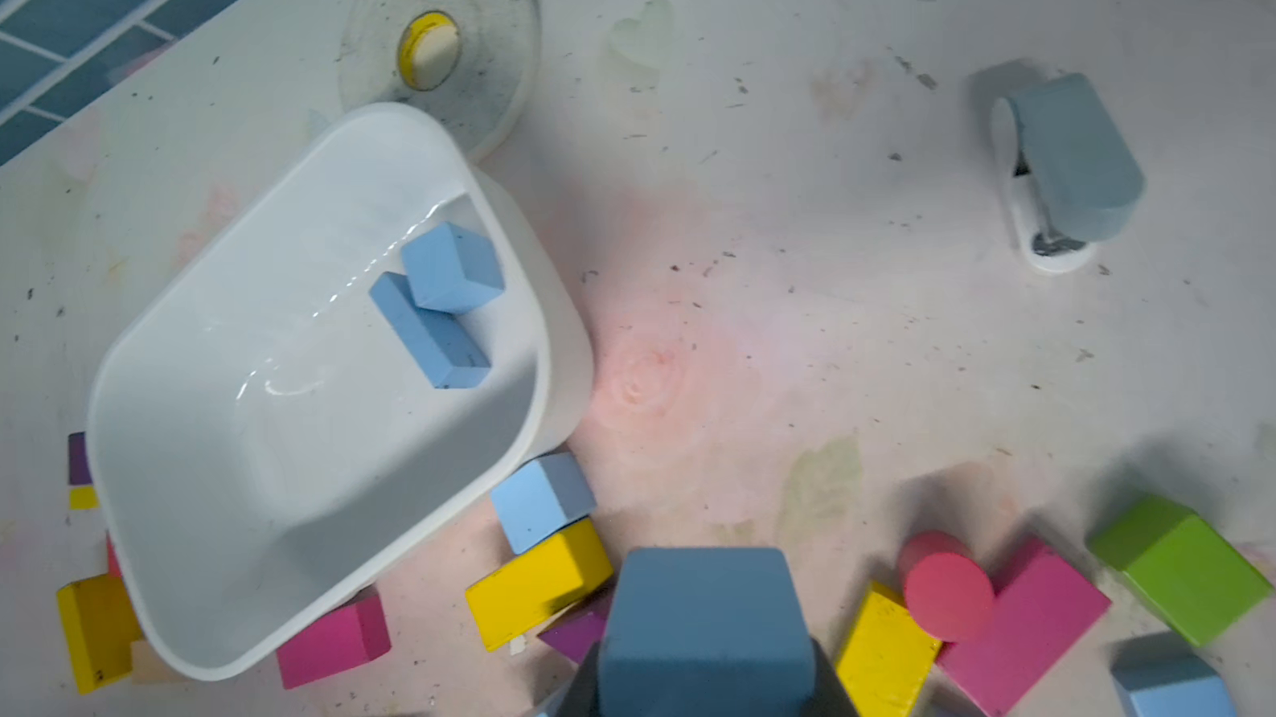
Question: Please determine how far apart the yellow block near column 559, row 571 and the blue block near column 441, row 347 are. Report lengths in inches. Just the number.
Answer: 4

